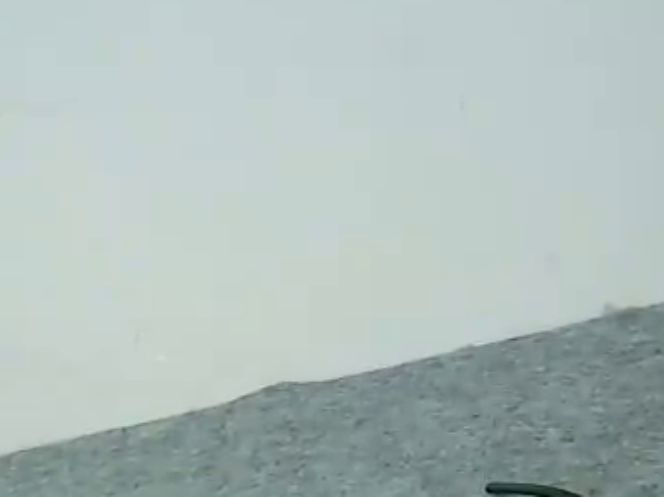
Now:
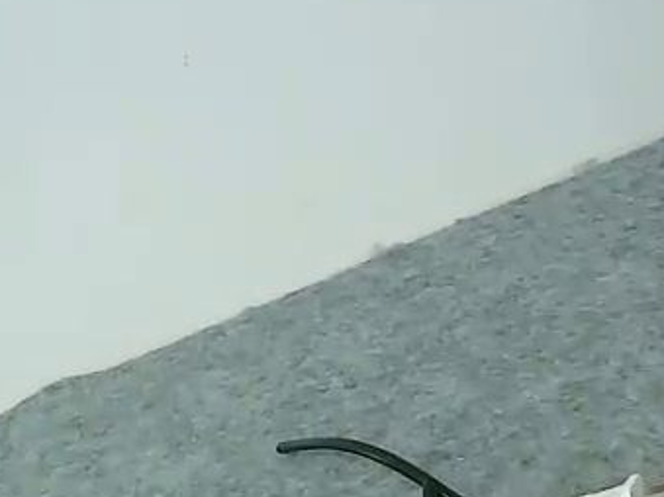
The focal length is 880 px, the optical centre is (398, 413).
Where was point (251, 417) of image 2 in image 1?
[461, 452]
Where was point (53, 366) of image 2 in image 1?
[277, 370]
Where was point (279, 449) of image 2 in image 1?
[487, 488]
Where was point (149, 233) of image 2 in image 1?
[393, 260]
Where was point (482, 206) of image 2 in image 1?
out of view
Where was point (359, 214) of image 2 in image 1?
[597, 271]
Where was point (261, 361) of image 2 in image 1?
[476, 399]
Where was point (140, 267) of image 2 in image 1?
[376, 290]
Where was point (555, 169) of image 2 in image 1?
out of view
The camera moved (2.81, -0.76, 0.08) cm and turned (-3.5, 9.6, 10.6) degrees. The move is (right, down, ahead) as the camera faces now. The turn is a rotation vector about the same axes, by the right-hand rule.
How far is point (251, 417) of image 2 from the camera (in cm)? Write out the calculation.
In image 1: (461, 452)
Lens distortion: small
Corrected for the turn = (461, 452) rotated by (3.5, -9.6, -10.6) degrees = (315, 400)
Parallax in x = 315 − 251 = 64 px
Pixels from centre = 315 − 398 = -83 px
Depth = (focal length × move right − pixels from centre × move ahead) / parallax = (880 × 2.81 − (-83) × 0.08) / 64 = (2472.8 − (-6.64)) / 64 = 2479.44 / 64 = 38.7 cm
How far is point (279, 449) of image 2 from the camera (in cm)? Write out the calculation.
In image 1: (487, 488)
Lens distortion: small
Corrected for the turn = (487, 488) rotated by (3.5, -9.6, -10.6) degrees = (347, 430)
Parallax in x = 347 − 279 = 68 px
Pixels from centre = 347 − 398 = -51 px
Depth = (focal length × move right − pixels from centre × move ahead) / parallax = (880 × 2.81 − (-51) × 0.08) / 68 = (2472.8 − (-4.08)) / 68 = 2476.88 / 68 = 36.4 cm
